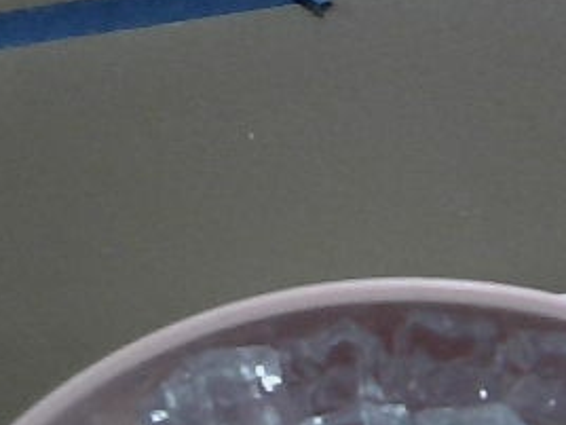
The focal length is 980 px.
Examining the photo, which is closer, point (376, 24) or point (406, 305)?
point (406, 305)

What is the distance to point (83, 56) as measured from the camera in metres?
0.262

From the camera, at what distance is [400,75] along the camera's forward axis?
25.0 cm

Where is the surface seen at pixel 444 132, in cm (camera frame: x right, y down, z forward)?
(4.1, -2.1, 25.0)

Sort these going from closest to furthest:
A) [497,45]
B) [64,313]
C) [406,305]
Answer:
[406,305] < [497,45] < [64,313]

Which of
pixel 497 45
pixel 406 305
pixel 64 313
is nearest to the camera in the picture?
pixel 406 305

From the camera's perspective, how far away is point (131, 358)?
0.527ft

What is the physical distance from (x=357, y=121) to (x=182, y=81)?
0.048 meters

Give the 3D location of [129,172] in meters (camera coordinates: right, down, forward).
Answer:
(-0.041, -0.011, 0.262)

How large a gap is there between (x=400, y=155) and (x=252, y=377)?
0.082m

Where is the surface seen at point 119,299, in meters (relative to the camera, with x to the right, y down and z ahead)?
(-0.044, 0.023, 0.265)

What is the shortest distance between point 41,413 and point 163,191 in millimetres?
106

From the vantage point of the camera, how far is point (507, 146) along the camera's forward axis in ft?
0.813

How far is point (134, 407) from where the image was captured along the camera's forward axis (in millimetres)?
194

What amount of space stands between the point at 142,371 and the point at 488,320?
64 millimetres

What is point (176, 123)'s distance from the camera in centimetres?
25.9

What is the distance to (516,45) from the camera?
245mm

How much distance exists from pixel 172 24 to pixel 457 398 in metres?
0.125

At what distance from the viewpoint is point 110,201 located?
26.4 centimetres

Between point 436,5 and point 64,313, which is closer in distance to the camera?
point 436,5

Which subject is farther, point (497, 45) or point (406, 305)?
point (497, 45)

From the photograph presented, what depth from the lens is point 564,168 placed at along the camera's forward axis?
0.246 metres
